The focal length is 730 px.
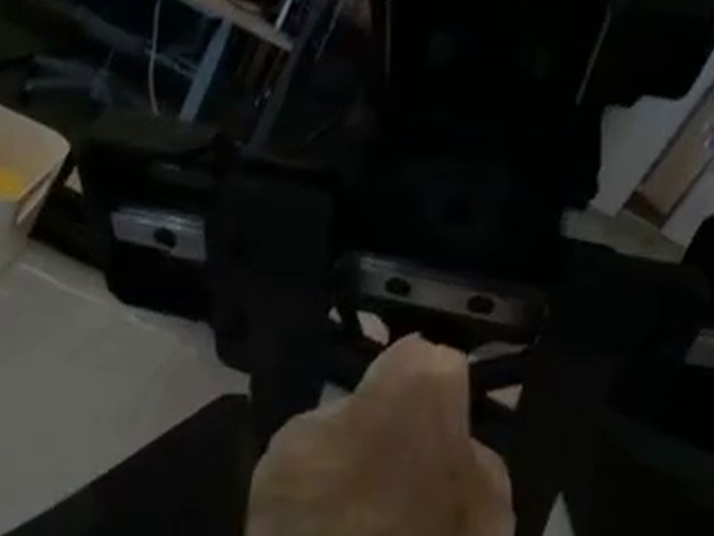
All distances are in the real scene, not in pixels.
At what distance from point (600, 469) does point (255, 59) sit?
10.093ft

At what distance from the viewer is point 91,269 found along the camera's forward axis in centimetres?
56.0

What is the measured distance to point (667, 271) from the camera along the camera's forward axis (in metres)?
0.149

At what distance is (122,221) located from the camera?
0.180 m

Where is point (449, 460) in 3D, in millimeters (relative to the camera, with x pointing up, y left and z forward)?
(-29, -14, 109)

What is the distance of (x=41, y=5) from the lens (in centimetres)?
338.9

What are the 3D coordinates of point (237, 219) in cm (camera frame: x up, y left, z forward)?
(1.0, 2.6, 15.9)

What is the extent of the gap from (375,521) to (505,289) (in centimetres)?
7.5

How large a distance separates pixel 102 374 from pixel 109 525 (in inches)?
16.64

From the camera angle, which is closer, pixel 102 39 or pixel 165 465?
pixel 165 465

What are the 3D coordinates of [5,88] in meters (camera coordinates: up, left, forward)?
(0.714, 1.405, 2.928)

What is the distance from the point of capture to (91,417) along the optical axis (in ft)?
1.378

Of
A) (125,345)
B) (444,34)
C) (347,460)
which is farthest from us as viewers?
(125,345)

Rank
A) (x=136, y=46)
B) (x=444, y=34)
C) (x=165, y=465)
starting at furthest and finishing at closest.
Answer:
1. (x=136, y=46)
2. (x=444, y=34)
3. (x=165, y=465)

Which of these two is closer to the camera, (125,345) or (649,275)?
(649,275)

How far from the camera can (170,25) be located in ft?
10.403

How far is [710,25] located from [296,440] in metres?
0.113

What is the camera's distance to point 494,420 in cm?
14.6

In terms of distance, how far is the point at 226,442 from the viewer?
87mm

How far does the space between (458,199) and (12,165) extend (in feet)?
1.389

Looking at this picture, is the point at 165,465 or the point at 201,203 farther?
the point at 201,203

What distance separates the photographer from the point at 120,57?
10.731 feet

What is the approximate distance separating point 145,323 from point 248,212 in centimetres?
39.8
